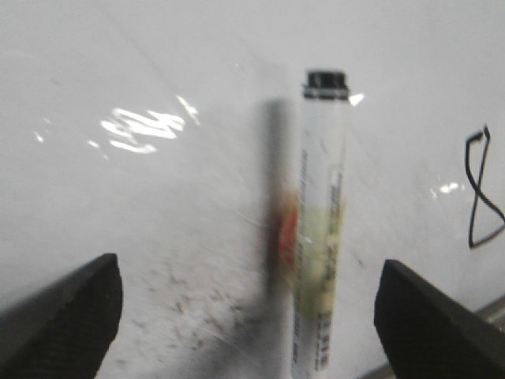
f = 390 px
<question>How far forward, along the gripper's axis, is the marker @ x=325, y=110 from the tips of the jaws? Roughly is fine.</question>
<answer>1 in.</answer>
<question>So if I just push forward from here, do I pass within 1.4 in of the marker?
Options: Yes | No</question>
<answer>No</answer>
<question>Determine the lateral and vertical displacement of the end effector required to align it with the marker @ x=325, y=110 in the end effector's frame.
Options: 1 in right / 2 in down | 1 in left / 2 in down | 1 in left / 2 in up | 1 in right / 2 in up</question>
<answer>1 in right / 2 in up</answer>
